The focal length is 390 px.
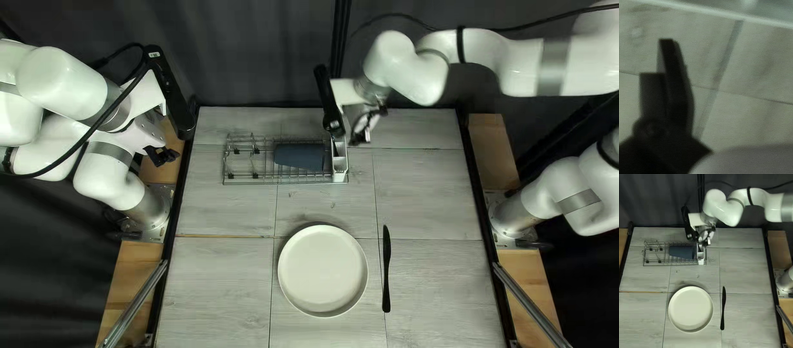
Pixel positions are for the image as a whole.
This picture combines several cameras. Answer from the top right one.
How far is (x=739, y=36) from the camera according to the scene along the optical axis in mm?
397

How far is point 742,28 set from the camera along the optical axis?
39.4cm

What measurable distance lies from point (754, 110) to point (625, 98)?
13.6 centimetres

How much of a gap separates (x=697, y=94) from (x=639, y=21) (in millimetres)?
99

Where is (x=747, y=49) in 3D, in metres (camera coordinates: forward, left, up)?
(0.405, -0.040, 0.038)

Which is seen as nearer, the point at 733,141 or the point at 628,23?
the point at 628,23

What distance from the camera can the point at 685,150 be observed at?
0.337 ft

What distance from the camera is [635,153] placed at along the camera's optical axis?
0.11 metres

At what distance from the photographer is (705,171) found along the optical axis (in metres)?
0.08

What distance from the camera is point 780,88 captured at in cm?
43.4

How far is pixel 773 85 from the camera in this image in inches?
16.96

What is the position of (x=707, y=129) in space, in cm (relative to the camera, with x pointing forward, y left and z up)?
(43.6, 0.0, -4.5)

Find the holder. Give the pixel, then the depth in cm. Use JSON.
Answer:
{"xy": [722, 11], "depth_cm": 28.4}

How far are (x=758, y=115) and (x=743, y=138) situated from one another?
31mm

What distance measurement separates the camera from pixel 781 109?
446 mm

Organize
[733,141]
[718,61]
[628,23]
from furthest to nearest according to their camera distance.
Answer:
[733,141] > [718,61] > [628,23]

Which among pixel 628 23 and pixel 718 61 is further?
pixel 718 61
